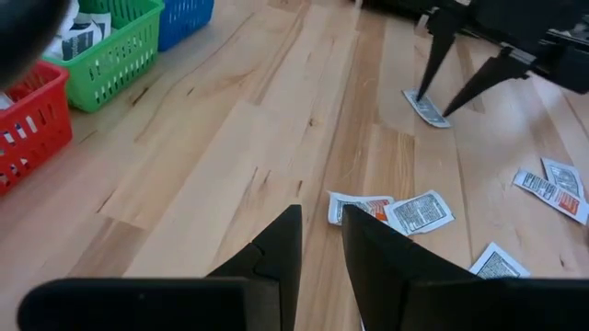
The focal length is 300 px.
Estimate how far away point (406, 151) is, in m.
0.280
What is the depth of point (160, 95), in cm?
27.1
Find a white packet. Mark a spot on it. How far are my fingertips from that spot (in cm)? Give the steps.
Where the fingertips would meet: pixel (324, 220), depth ~ 11.0 cm
White packet: pixel (420, 214), depth ~ 23.5 cm
Ahead = object depth - fingertip depth = 23.5 - 11.0 = 12.5 cm
Right of the fingertips ~ 8.8 cm
Down from the fingertips ~ 1.8 cm
Total distance = sqrt(ahead**2 + right**2 + down**2) = sqrt(12.5**2 + 8.8**2 + 1.8**2) = 15.4 cm
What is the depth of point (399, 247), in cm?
7.1
